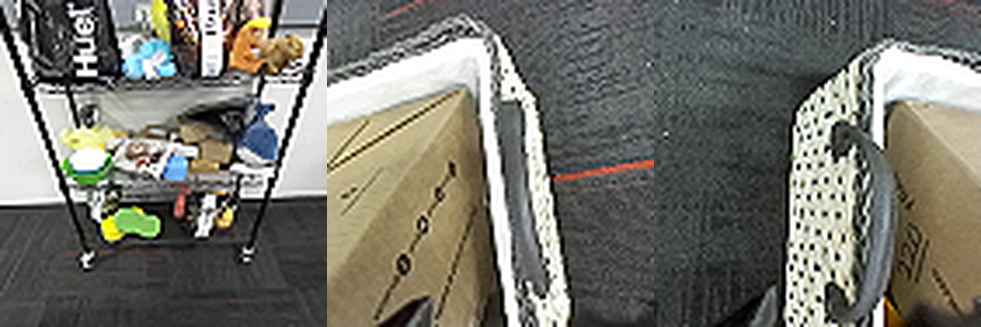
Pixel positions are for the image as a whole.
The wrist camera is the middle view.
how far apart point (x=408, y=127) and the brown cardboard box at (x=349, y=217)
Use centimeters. 12.4
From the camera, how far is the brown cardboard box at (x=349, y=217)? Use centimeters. 16.2
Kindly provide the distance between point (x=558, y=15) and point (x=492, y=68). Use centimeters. 23.5
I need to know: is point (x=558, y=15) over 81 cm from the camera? No
